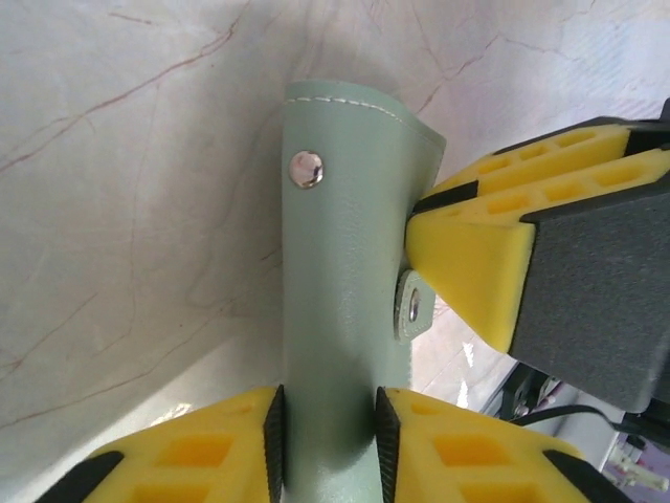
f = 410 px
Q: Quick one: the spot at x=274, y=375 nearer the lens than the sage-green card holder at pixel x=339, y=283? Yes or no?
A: No.
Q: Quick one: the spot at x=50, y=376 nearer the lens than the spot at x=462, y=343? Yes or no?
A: Yes.
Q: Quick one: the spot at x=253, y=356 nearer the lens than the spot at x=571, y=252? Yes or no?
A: No.
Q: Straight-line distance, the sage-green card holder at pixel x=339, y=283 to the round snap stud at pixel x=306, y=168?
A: 2.3 centimetres.
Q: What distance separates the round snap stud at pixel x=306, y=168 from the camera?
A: 7.5 centimetres.
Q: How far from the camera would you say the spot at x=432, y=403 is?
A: 7.9 centimetres.
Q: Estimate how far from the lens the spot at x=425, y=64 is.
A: 12.4 centimetres.
